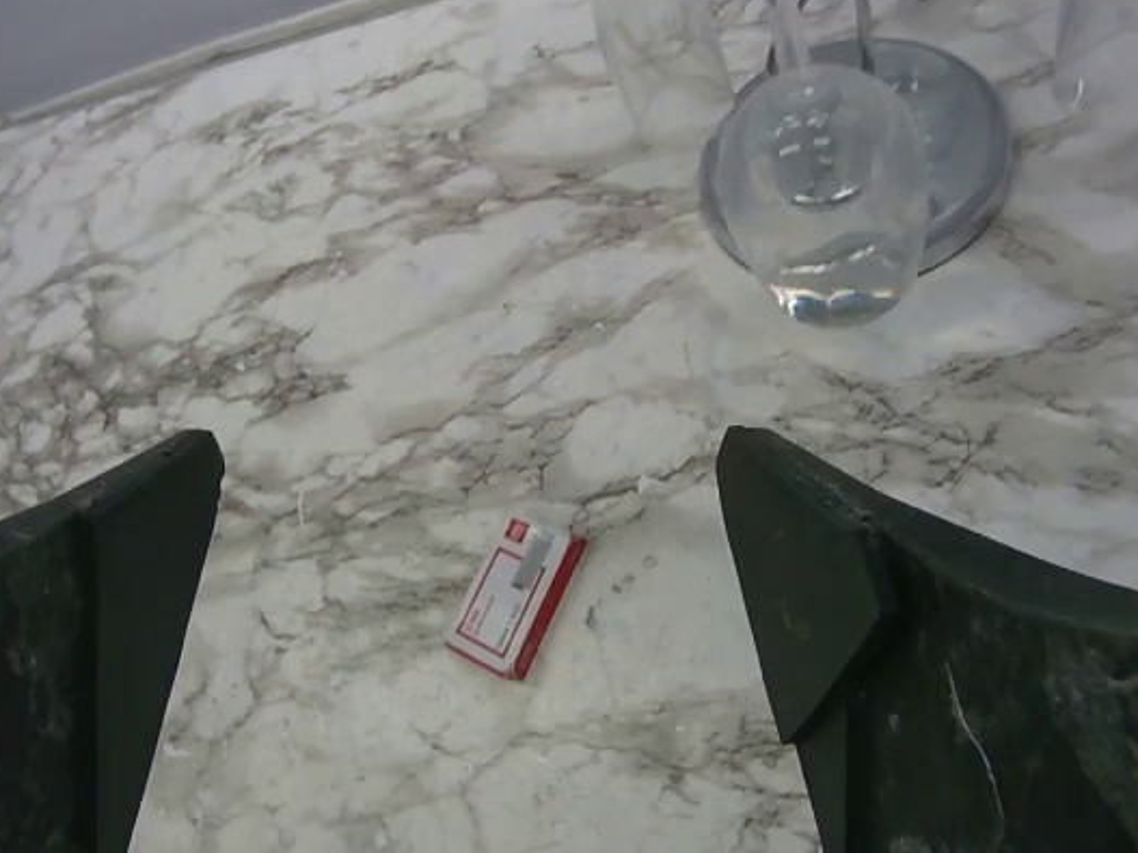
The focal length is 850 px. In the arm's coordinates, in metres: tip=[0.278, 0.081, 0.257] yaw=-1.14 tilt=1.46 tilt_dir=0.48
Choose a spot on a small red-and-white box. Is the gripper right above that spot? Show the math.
Small red-and-white box: pixel (515, 594)
Where the gripper would land: (730, 683)
Error right in the image ≈ -0.086 m
Error up in the image ≈ 0.043 m
Image right, in the arm's axes = (cos(yaw), sin(yaw)) = (cos(-1.14), sin(-1.14)) = (0.418, -0.909)
Image up, in the arm's axes = (-sin(yaw), cos(yaw)) = (0.909, 0.418)
Move = error right × image right + error up × image up = -0.086 × (0.418, -0.909) + 0.043 × (0.909, 0.418) = (0.003, 0.096) m
Goal = tip + move = (0.278, 0.081) + (0.003, 0.096) = (0.281, 0.177) m
Distance to move = √(0.003² + 0.096²) = 0.096 m
Lined up (within 0.02 m)? 0.096 ≥ 0.02, so no
